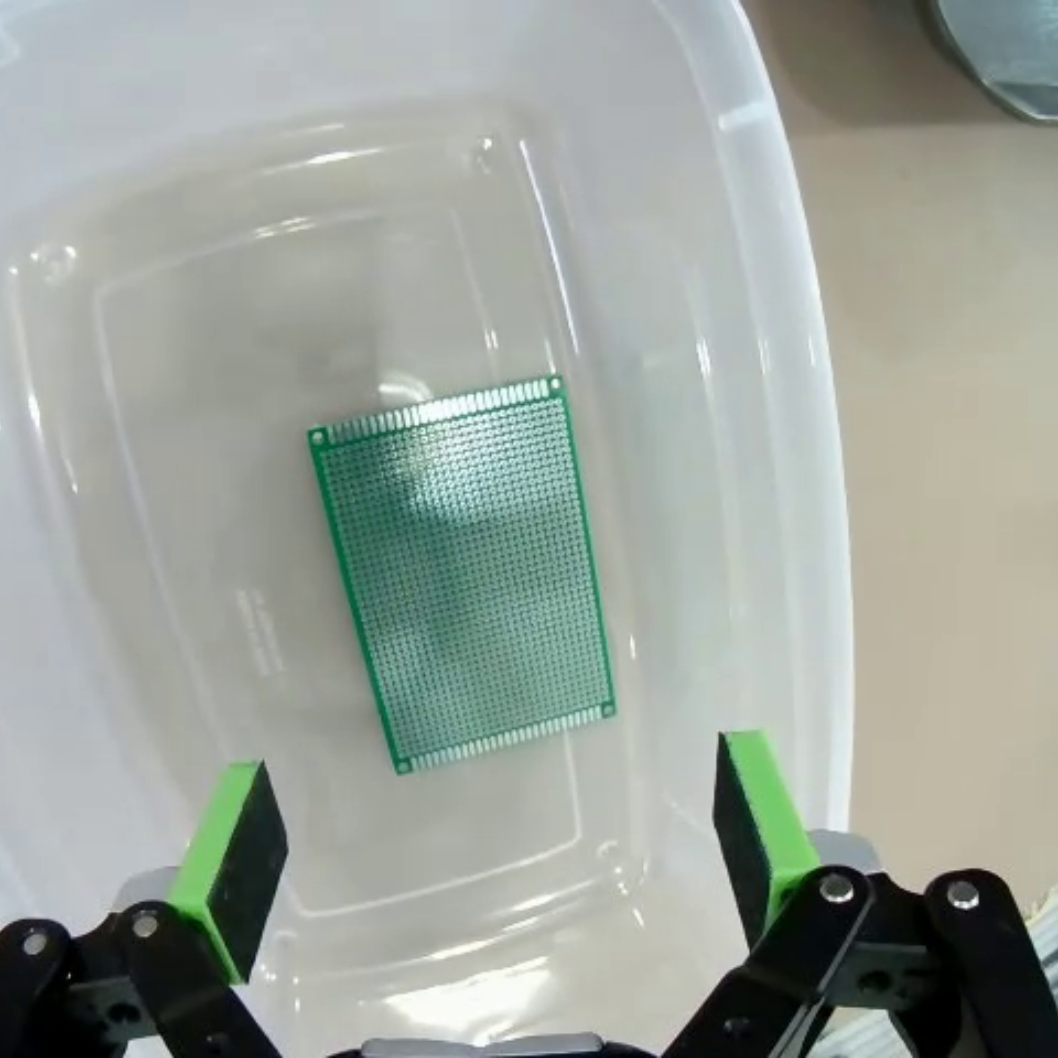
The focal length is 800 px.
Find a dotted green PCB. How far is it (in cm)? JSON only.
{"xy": [463, 574], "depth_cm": 25.4}
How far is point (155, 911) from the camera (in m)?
0.100
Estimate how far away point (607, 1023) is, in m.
0.321
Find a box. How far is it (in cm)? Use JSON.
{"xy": [799, 441], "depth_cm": 16.1}
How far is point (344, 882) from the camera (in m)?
0.276
